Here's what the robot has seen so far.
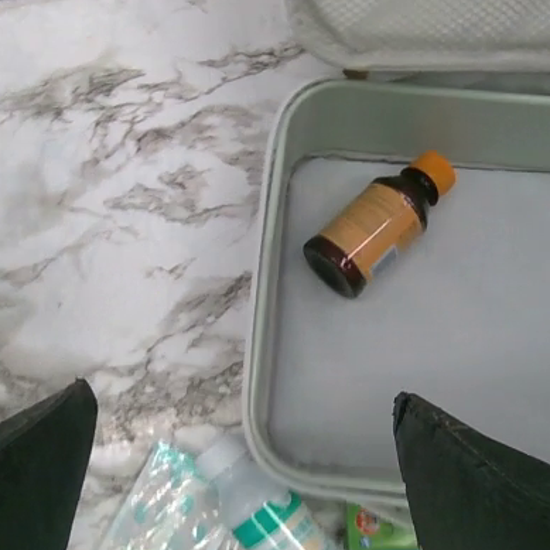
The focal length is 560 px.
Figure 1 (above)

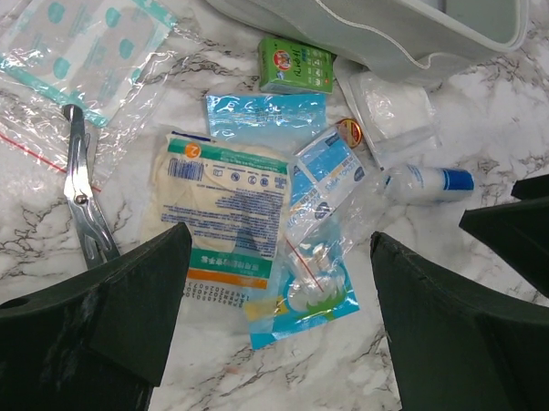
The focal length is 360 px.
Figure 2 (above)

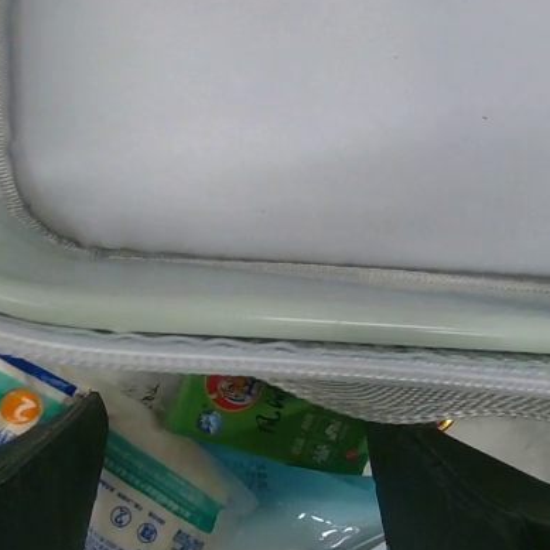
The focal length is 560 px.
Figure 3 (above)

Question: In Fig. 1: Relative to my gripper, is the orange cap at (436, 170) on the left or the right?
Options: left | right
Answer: right

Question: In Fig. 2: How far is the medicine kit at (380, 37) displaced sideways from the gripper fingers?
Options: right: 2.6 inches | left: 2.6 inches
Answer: right: 2.6 inches

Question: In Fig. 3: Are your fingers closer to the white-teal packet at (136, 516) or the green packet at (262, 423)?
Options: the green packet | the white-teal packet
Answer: the green packet

